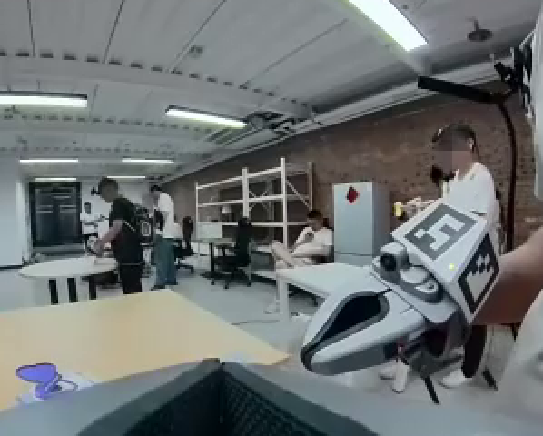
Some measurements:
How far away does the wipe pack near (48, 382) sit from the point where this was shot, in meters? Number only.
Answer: 0.467
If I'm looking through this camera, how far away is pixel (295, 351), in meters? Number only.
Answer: 2.332
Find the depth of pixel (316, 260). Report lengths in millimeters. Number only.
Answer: 3857
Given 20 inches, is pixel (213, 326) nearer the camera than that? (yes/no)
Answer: No.
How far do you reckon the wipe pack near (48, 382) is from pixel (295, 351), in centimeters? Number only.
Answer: 216.6
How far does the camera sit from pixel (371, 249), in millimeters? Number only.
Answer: 3306
